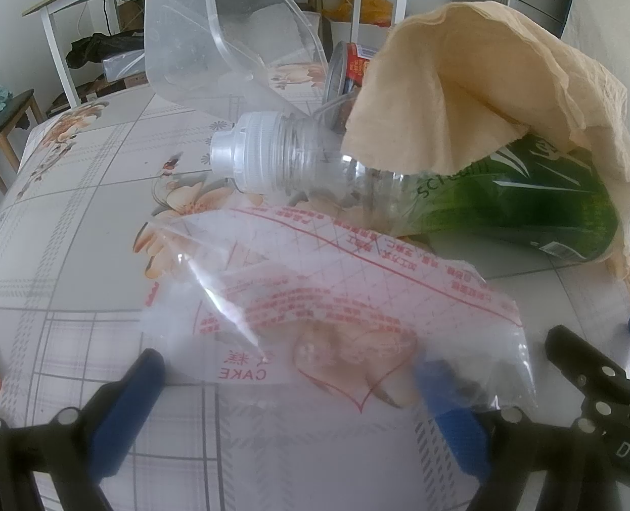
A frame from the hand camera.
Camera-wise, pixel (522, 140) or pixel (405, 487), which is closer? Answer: pixel (405, 487)
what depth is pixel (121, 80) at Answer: Pixel (121, 80) sits about 84.6 centimetres away.
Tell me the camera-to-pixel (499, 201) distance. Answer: Around 12.1 centimetres.
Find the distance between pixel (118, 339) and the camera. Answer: It's about 11.8 centimetres away.
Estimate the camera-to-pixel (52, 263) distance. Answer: Pixel (52, 263) sits about 13.8 centimetres away.
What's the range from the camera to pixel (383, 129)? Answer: Its depth is about 7.6 centimetres.
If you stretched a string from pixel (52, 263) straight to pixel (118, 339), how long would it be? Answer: That's roughly 7.9 centimetres.
